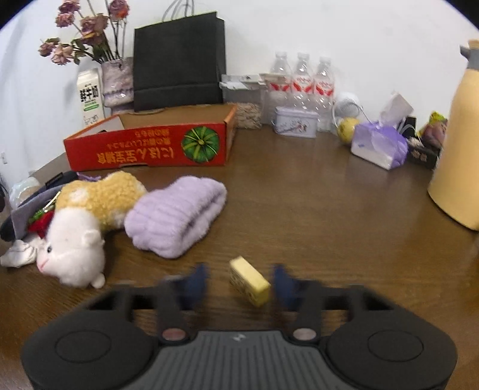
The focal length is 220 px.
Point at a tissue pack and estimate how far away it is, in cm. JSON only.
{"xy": [380, 147], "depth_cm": 37.4}
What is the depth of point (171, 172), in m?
0.330
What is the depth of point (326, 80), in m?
0.498
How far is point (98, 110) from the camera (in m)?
0.523
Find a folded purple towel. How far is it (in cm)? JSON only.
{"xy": [176, 216], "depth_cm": 17.1}
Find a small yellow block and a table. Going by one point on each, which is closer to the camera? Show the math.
Small yellow block: pixel (249, 283), depth ≈ 14.1 cm
Table: pixel (314, 210), depth ≈ 25.2 cm
Comparison: 14.1 < 25.2
Closer to the camera: small yellow block
